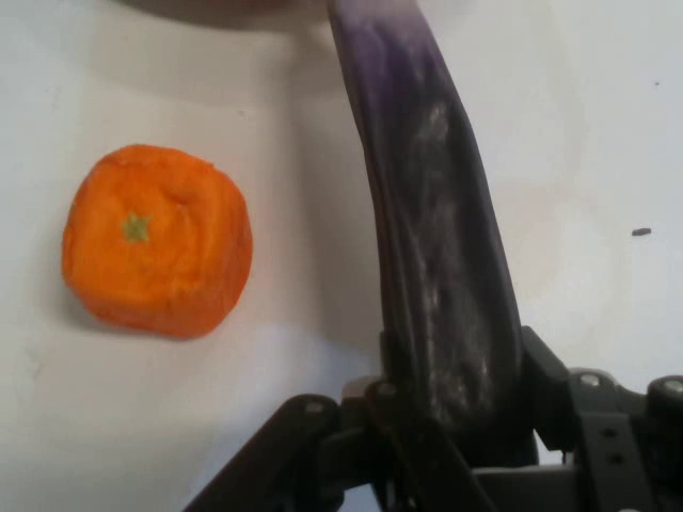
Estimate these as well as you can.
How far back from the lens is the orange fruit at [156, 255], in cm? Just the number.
19.4
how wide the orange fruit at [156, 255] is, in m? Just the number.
0.065
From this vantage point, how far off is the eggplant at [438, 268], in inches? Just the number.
6.7
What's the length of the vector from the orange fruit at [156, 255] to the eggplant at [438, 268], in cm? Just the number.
8.4
